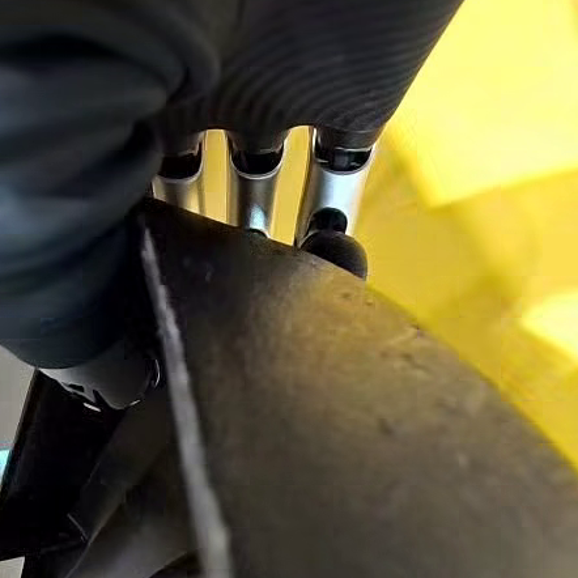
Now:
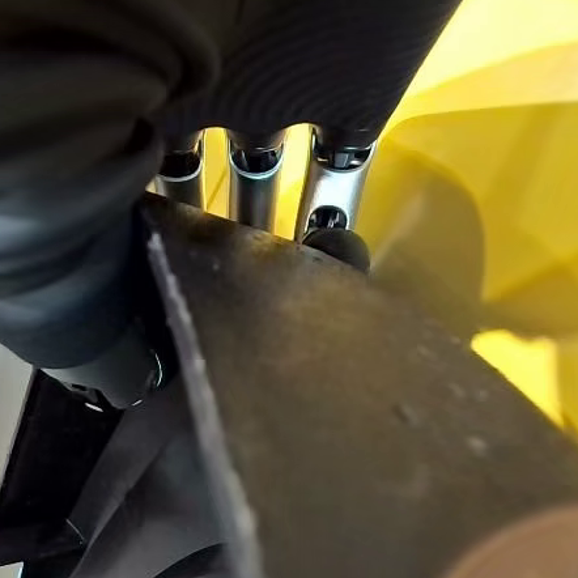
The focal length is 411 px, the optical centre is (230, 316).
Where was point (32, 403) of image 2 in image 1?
on the gripper
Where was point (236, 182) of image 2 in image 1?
on the gripper
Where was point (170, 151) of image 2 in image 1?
on the gripper
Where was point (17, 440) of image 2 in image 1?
on the gripper
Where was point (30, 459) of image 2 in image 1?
on the gripper
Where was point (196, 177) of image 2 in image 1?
on the gripper
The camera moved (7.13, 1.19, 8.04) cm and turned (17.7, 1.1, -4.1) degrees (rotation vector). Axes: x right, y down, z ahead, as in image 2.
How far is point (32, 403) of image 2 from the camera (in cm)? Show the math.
Same point in image 1: it moves with the camera, so can't triangulate
Estimated depth ≈ 11.3 cm
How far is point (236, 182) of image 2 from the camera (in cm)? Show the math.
Same point in image 1: it moves with the camera, so can't triangulate
Estimated depth ≈ 12.5 cm
